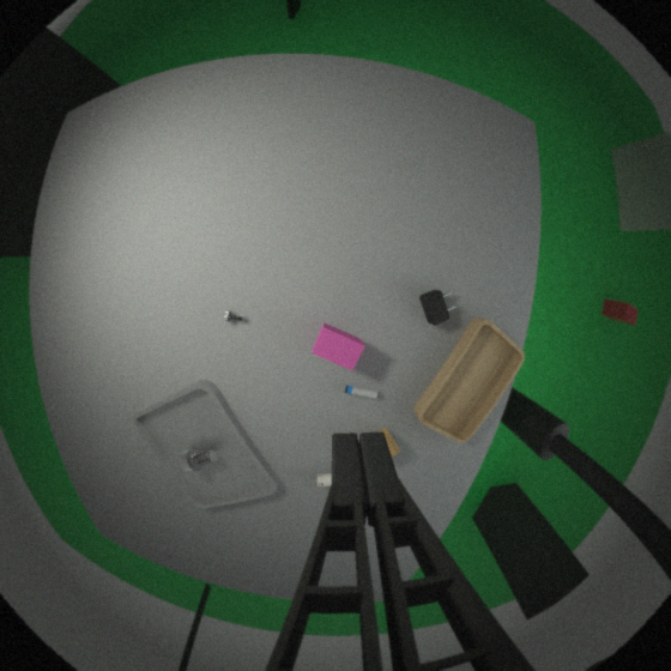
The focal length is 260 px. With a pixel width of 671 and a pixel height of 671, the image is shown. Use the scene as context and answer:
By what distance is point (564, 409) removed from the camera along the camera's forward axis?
1.25 meters

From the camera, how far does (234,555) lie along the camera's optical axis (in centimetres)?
43.2

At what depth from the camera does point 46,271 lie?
0.947ft

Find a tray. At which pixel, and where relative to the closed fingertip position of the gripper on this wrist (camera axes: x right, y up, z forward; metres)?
(470, 381), offset (0.189, -0.021, 0.243)

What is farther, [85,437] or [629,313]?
[629,313]

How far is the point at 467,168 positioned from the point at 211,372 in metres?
0.47

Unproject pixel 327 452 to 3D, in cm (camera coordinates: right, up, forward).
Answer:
(-1.2, -17.5, 36.8)

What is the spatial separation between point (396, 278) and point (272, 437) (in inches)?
11.12

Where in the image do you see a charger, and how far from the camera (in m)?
(435,307), 0.305 m

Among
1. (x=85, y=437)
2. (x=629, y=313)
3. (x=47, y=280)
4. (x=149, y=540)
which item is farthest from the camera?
(x=629, y=313)

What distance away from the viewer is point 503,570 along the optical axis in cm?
87.8

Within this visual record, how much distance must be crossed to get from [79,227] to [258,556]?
0.77 meters

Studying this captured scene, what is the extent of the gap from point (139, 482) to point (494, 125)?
3.071ft

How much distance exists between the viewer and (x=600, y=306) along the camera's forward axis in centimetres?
111.6

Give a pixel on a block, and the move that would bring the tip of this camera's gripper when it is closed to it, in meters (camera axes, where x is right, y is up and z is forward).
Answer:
(338, 346), offset (-0.006, 0.034, 0.192)

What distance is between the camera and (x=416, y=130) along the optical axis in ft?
0.91

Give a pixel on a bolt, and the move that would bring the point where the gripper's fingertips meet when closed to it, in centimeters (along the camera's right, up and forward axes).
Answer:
(231,316), offset (-14.0, 7.0, 20.9)

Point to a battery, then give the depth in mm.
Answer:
[360, 392], 338 mm

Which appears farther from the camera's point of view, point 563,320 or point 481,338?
point 563,320

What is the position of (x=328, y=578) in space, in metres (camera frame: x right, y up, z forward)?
(-0.016, -0.602, 0.456)

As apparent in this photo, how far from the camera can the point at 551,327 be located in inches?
44.59

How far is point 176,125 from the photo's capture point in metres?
0.26
